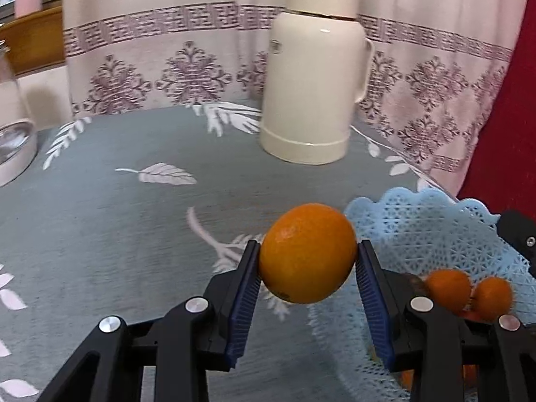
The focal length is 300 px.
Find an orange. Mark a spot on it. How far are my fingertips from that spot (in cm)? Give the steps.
Where the fingertips would meet: at (306, 252), depth ≈ 13.1 cm
Orange: at (308, 252), depth ≈ 10.5 cm
Forward = object depth - fingertip depth = 10.5 - 13.1 = -2.6 cm
Right of the fingertips ≈ 0.1 cm
Down from the fingertips ≈ -0.7 cm
Distance = √(forward² + right² + down²) = √((-2.6)² + 0.1² + (-0.7)²) = 2.7 cm
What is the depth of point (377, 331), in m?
0.078
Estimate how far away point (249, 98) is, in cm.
57.3
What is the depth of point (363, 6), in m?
0.534
